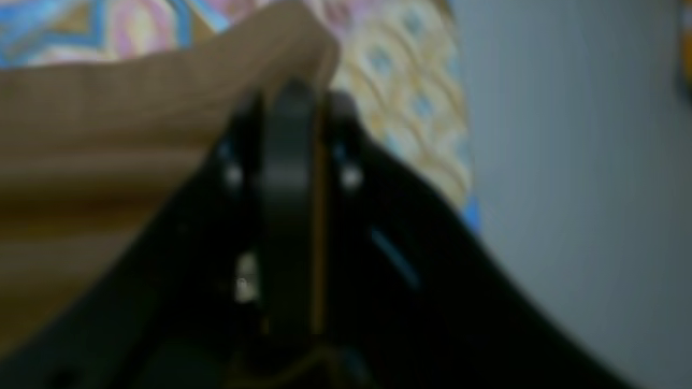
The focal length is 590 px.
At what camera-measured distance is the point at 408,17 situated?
27.7 centimetres

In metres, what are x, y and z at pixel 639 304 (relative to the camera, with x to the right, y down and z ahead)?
(0.143, 0.054, 0.304)

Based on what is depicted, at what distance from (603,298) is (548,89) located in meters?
0.11

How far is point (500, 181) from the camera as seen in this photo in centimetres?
28.0

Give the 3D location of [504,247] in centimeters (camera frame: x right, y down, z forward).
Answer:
(7.0, 2.3, 27.2)

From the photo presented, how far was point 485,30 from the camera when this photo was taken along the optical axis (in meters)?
0.30

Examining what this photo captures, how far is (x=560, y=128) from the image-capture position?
0.31m

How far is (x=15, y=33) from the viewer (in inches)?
7.74

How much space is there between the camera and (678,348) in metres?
0.31

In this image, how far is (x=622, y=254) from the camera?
30.7cm

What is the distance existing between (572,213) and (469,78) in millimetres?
83

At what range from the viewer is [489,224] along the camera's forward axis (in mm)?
271

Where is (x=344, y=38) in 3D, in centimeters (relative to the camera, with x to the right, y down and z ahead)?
(-0.1, -6.9, 25.8)

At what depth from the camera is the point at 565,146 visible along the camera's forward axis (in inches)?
12.01
